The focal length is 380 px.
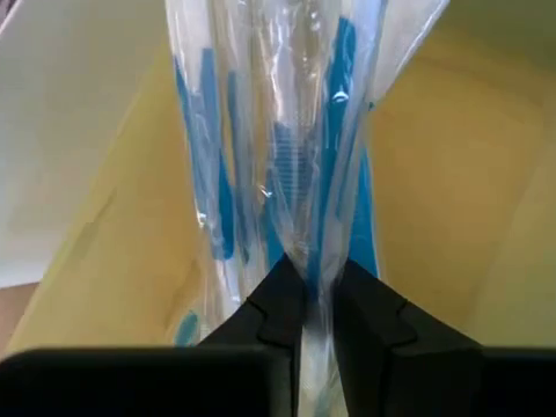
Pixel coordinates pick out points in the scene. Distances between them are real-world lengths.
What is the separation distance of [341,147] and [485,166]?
8.7cm

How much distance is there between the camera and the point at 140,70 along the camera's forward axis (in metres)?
0.157

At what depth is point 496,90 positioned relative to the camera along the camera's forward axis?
0.146m

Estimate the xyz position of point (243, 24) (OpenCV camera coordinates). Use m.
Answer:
(-0.008, -0.044, 0.091)

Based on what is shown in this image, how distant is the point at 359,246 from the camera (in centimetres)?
9.8

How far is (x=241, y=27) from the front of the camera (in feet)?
0.297

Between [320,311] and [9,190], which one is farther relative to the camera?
[9,190]

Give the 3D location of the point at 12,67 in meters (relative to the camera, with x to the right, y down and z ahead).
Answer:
(-0.081, -0.043, 0.114)

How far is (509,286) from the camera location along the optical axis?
135 millimetres

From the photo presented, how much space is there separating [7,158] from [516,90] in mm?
188

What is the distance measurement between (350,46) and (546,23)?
0.304 feet

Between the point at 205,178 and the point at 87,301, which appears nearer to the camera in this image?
the point at 205,178

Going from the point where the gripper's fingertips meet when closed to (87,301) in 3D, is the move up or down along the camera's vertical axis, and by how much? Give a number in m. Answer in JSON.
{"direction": "down", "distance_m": 0.026}

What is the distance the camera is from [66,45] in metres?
0.124

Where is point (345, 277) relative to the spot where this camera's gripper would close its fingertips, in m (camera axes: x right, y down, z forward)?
(0.004, -0.002, -0.021)

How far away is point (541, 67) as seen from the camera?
0.140 m

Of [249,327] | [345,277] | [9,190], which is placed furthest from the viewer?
[9,190]

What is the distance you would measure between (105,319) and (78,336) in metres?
0.017

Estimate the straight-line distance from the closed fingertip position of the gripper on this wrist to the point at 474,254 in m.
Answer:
0.069

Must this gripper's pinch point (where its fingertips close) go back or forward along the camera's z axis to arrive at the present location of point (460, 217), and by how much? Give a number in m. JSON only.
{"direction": "forward", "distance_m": 0.033}

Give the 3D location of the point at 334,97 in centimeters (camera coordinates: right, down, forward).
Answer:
(1.3, -2.5, 8.3)

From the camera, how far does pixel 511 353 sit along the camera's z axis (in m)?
0.036

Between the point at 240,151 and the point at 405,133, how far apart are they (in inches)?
3.35

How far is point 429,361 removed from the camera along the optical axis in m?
0.050

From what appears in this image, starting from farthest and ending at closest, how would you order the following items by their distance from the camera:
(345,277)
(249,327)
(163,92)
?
(163,92)
(345,277)
(249,327)

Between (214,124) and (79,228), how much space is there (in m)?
0.115

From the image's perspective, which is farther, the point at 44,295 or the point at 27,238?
the point at 44,295
